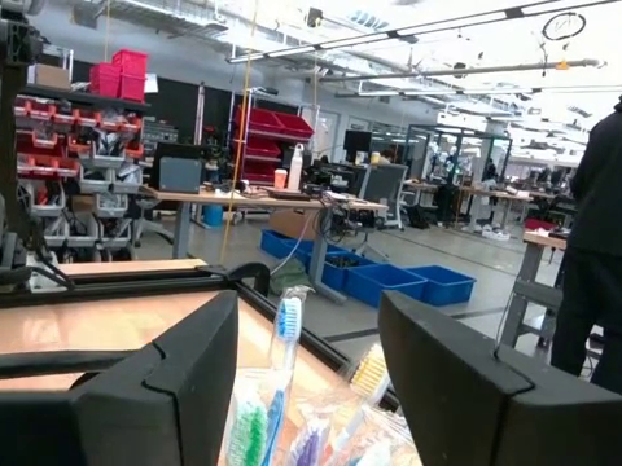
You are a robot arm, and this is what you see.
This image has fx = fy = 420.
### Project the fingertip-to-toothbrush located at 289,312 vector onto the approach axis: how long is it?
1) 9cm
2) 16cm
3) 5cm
2

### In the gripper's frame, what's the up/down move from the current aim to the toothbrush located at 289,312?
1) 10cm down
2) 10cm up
1

